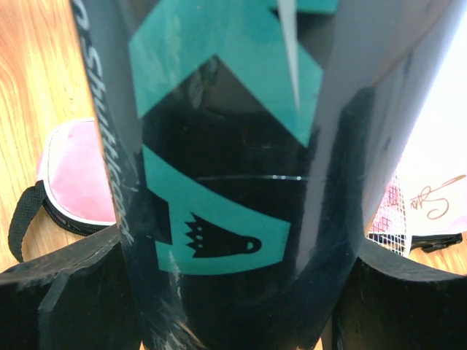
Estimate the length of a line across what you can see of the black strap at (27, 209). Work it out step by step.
Real span ≈ 5.6 cm
Edge pixels: (12, 253), (38, 181)
Span in the image = sqrt((38 - 12)^2 + (253 - 181)^2) = 77 px
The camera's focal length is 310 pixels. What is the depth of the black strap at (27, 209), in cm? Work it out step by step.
Depth = focal length * real span / span in the image = 310 * 5.6 / 77 = 22.5 cm
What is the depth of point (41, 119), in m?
0.280
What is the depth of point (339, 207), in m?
0.061
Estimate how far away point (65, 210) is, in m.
0.245
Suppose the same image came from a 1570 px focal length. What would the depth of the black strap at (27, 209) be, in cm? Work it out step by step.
Depth = focal length * real span / span in the image = 1570 * 5.6 / 77 = 114.2 cm
